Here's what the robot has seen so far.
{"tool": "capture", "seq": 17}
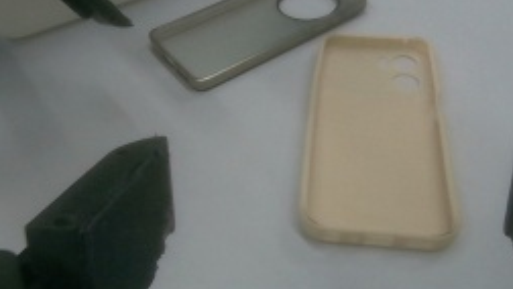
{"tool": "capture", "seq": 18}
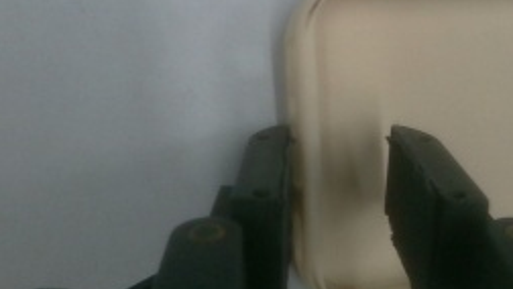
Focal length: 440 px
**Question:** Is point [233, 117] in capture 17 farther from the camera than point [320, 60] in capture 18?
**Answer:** yes

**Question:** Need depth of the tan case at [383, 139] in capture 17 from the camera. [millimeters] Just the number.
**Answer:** 262

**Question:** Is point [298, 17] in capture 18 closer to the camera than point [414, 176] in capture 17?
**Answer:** yes

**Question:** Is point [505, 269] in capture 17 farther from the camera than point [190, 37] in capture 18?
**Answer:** yes

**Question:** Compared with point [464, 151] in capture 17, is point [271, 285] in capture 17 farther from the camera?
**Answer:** no

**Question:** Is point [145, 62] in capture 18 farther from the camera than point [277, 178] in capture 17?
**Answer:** no

